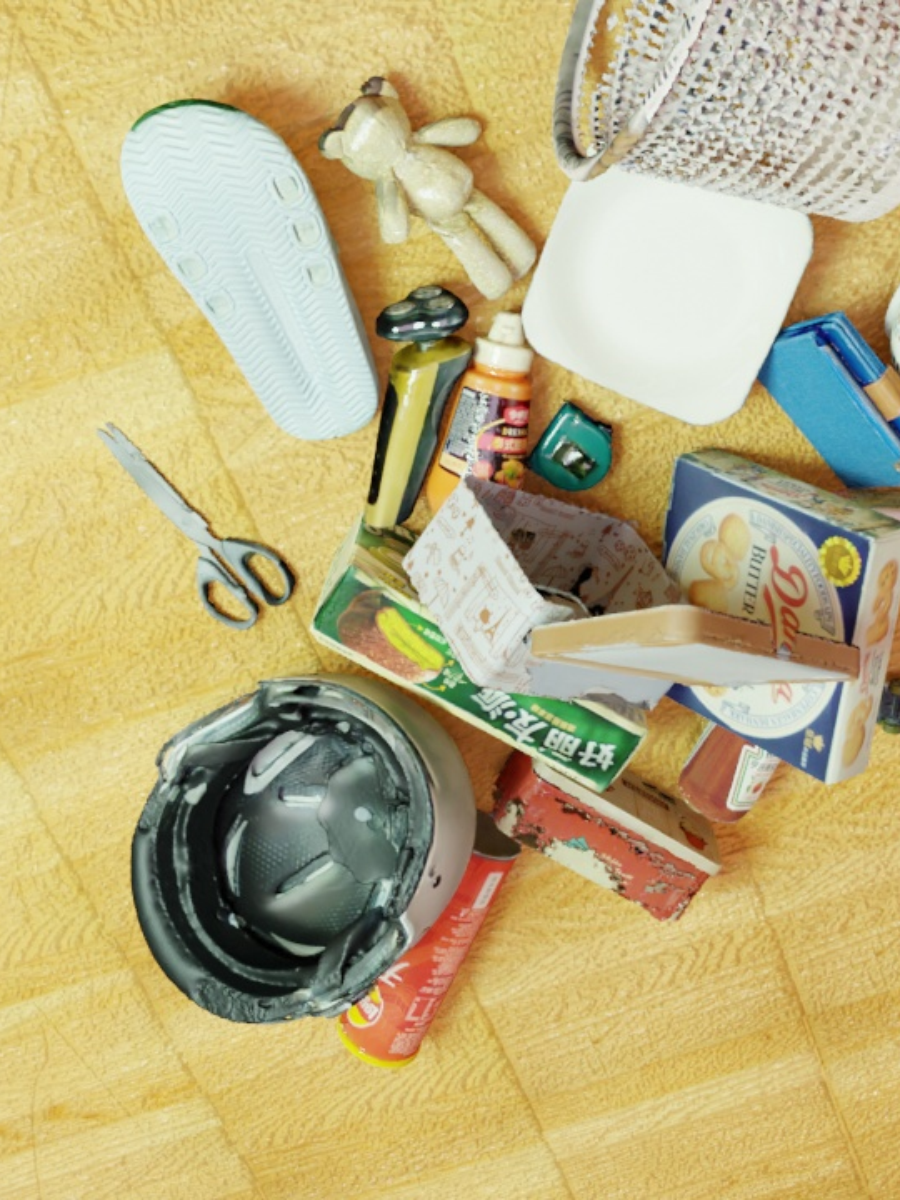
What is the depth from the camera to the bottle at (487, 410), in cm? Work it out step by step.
Opposite edges: (503, 312), (438, 508)
Physical span across the line of sight ≈ 14.1 cm
Span in the image = √((503 - 438)² + (508 - 312)²) = 206 px
Focal length ≈ 1530 px
Distance = focal length · physical span / span in the image = 1530 · 14.1 / 206 = 104.7 cm
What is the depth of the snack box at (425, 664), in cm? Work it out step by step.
Opposite edges: (331, 569), (639, 745)
Physical span across the line of sight ≈ 25.1 cm
Span in the image = √((639 - 331)² + (745 - 569)²) = 355 px
Distance = focal length · physical span / span in the image = 1530 · 25.1 / 355 = 108.2 cm
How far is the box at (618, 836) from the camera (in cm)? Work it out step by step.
Opposite edges: (502, 767), (711, 877)
Physical span across the line of sight ≈ 17.9 cm
Span in the image = √((711 - 502)² + (877 - 767)²) = 236 px
Distance = focal length · physical span / span in the image = 1530 · 17.9 / 236 = 116.0 cm
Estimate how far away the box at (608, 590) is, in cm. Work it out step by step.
Opposite edges: (406, 555), (850, 679)
Physical span across the line of sight ≈ 29.5 cm
Span in the image = √((850 - 406)² + (679 - 555)²) = 461 px
Distance = focal length · physical span / span in the image = 1530 · 29.5 / 461 = 97.9 cm
